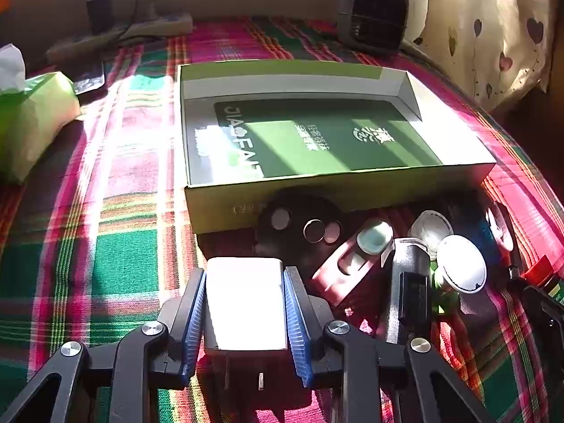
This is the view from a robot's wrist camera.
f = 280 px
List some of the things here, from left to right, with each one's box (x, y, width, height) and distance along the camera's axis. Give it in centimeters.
- white power strip: [46, 13, 147, 52]; 32.6 cm
- green cardboard box: [177, 60, 318, 173]; 20.4 cm
- black round object: [255, 189, 91, 90]; 12.1 cm

